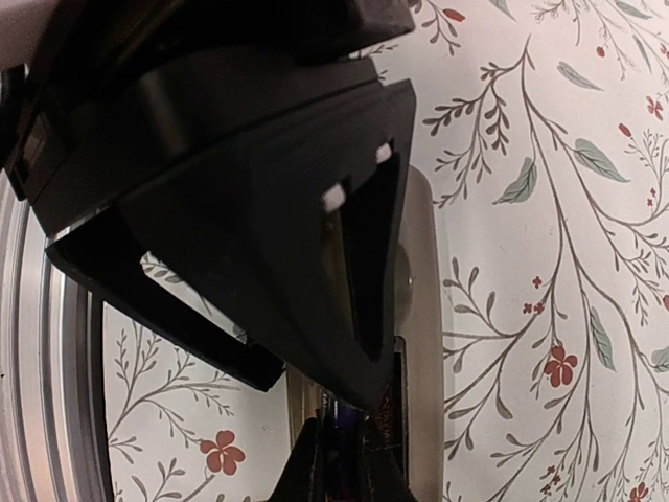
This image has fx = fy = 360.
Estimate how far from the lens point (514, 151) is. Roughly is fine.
~13cm
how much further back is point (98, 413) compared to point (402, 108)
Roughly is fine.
~6cm
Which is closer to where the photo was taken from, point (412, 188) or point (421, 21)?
Point (412, 188)
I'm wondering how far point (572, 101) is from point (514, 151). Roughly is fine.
~5cm
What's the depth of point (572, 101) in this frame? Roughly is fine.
~13cm
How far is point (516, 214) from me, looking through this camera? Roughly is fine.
~12cm
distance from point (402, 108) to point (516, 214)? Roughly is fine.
~8cm
